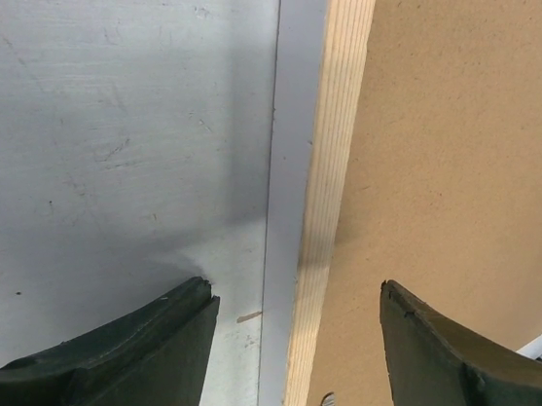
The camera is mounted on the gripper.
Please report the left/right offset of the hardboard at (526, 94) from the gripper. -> Right 10.5 cm.
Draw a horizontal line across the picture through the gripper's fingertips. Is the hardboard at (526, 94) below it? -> No.
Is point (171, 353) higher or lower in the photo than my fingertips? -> Lower.
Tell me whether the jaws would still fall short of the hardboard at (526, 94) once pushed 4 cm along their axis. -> Yes.
